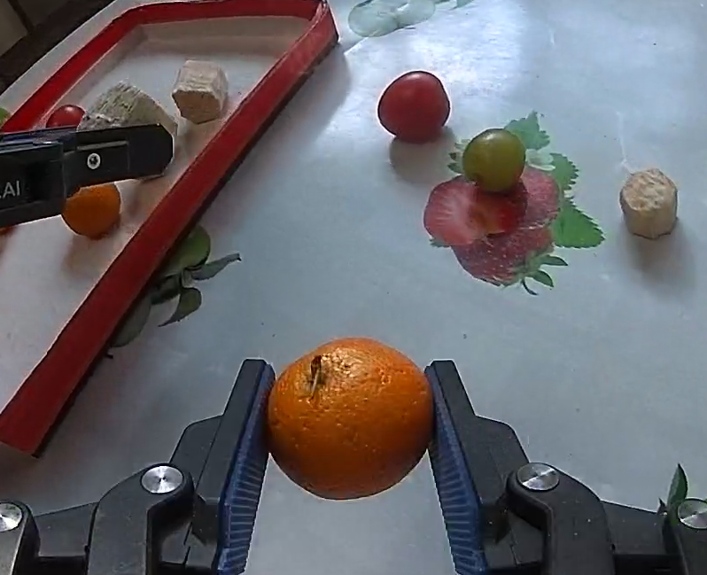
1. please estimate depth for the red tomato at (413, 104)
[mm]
About 235 millimetres
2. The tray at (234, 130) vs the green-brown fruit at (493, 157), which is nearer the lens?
The green-brown fruit
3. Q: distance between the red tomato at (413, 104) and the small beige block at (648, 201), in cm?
About 11 centimetres
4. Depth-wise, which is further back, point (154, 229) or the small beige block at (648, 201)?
Point (154, 229)
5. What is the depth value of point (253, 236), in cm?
About 25 centimetres
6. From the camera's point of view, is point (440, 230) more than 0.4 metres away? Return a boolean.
False
